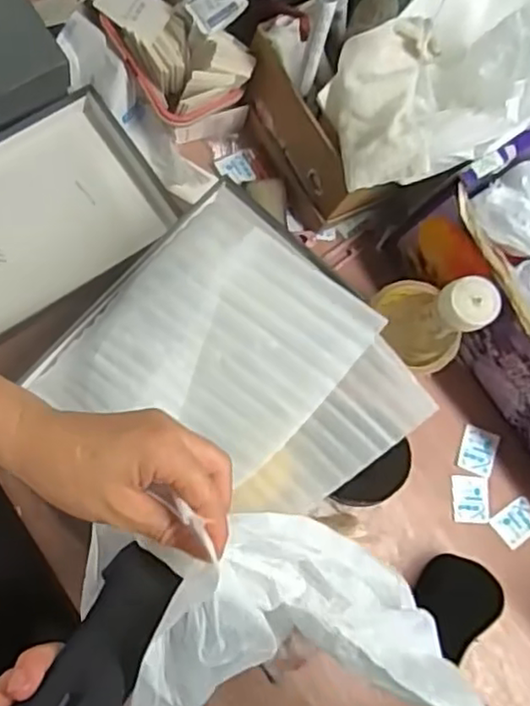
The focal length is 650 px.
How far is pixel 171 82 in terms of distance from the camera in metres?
0.68

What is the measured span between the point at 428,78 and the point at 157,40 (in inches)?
10.29

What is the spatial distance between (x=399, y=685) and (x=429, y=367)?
0.987 feet

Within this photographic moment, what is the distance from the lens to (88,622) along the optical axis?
1.208 feet

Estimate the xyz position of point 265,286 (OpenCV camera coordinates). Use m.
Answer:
(-0.007, -0.054, 0.560)

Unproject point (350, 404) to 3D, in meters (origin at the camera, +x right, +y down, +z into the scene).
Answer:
(0.061, 0.044, 0.576)

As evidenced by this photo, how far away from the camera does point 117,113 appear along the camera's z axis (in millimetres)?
675

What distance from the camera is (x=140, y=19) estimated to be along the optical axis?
2.184 feet

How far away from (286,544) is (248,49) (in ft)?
1.57

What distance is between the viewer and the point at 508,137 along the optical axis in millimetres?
614

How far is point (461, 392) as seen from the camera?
2.389 ft

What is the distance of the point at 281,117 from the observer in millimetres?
686

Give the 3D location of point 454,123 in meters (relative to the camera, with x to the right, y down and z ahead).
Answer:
(0.142, -0.186, 0.594)

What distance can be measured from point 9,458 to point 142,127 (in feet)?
1.63

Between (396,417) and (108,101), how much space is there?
1.402ft

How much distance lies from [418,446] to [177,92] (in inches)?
17.28

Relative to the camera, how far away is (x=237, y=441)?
0.55m

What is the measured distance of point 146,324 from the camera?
55.8 centimetres
